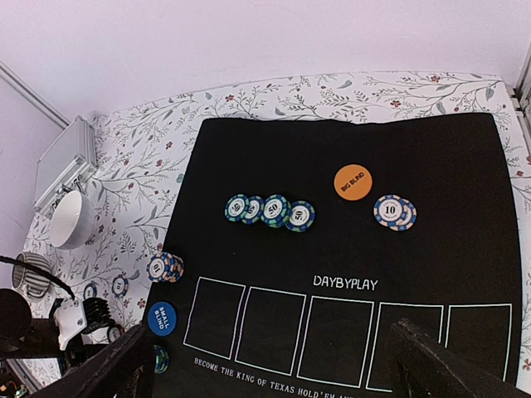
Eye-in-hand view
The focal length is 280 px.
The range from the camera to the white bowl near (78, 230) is 0.43 m.
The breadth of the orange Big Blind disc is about 0.05 m.
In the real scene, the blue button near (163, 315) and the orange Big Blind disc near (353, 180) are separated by 0.31 m, point to point.
